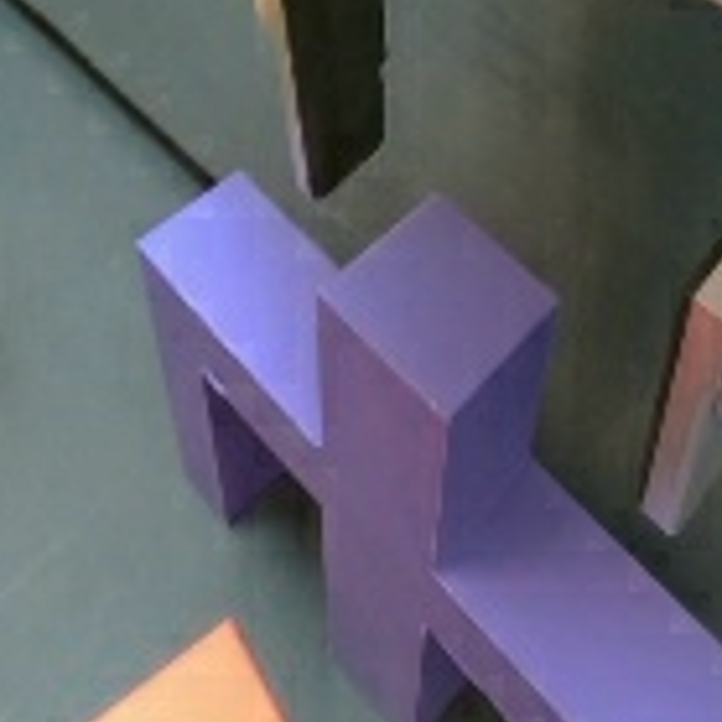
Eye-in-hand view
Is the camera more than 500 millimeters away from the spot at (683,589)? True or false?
false
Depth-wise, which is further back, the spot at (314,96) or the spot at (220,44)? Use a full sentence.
Looking at the spot at (314,96) and the spot at (220,44), the one further back is the spot at (220,44).
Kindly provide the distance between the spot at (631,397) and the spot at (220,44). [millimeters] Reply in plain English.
Straight-line distance, the spot at (631,397) to the spot at (220,44): 170 millimeters.
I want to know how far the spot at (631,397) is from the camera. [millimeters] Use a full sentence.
The estimated depth of the spot at (631,397) from the camera is 217 millimeters.
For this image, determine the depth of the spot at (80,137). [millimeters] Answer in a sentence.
The distance between the camera and the spot at (80,137) comes out to 323 millimeters.
